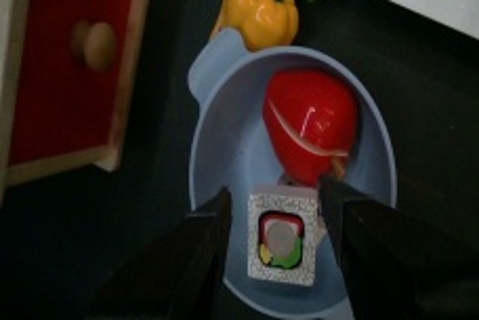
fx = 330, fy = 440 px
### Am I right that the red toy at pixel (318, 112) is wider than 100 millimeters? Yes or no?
No.

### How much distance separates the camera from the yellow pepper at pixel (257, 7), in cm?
Roughly 20.9 centimeters from the viewpoint.

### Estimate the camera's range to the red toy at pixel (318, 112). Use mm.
Its depth is about 190 millimeters.

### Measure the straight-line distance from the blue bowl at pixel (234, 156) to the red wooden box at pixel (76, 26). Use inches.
approx 4.9 inches

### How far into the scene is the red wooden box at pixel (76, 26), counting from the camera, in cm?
I'd say 21.8 centimeters.

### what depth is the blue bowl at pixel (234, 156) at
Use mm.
Around 240 millimeters.

